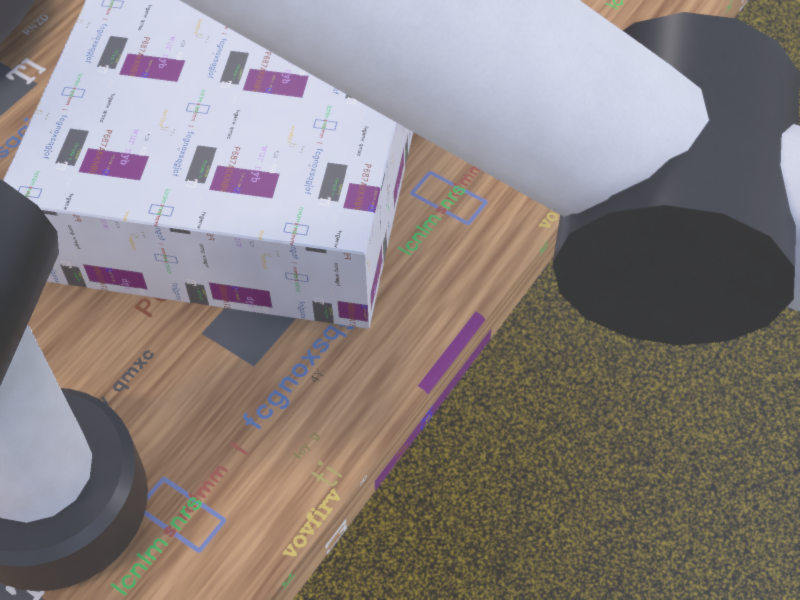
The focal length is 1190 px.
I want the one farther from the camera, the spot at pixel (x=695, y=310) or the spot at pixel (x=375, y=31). The spot at pixel (x=695, y=310)
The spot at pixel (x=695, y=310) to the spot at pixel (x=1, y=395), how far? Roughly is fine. ~9 inches
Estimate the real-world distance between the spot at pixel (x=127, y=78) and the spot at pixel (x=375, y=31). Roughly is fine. ~13 inches
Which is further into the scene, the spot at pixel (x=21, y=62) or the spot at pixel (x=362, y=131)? The spot at pixel (x=21, y=62)
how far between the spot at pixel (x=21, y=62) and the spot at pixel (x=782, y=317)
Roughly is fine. ~41 inches
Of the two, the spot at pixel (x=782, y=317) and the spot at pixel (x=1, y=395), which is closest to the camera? The spot at pixel (x=1, y=395)
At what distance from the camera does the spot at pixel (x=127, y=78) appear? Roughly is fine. ~21 inches
